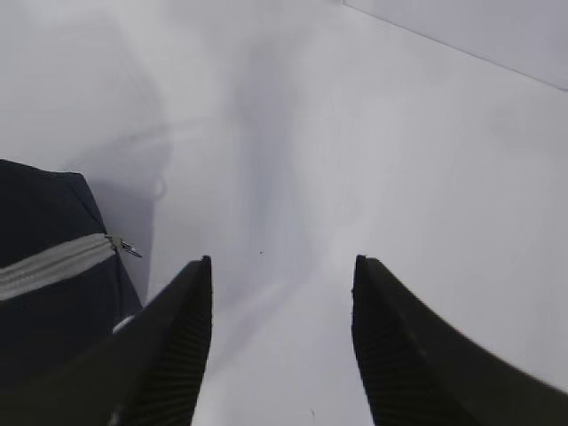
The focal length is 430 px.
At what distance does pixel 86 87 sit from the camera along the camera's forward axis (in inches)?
15.76

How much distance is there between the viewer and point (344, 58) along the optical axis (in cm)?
45.6

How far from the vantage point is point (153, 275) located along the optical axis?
1.246ft

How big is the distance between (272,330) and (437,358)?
13.06 inches

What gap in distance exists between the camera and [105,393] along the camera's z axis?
0.207 feet

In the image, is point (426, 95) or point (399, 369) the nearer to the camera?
point (399, 369)

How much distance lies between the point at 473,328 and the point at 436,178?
0.493 ft

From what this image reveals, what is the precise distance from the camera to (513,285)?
43.9cm

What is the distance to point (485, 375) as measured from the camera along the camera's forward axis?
0.222ft

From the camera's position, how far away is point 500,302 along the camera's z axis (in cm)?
43.3

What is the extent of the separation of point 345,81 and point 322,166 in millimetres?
96

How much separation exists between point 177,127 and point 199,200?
0.072 m

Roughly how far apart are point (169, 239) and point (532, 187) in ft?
1.234

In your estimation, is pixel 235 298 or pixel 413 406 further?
pixel 235 298

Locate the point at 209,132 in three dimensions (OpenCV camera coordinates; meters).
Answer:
(-0.072, -0.061, 0.413)

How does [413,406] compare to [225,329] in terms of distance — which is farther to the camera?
[225,329]

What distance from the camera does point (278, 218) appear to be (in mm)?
410

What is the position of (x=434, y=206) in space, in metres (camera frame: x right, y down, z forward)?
(0.150, 0.010, 0.442)

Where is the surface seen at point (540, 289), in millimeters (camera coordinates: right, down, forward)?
(256, 94, 444)

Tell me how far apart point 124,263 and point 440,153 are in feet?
1.071

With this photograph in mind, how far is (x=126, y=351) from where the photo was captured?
0.075 metres
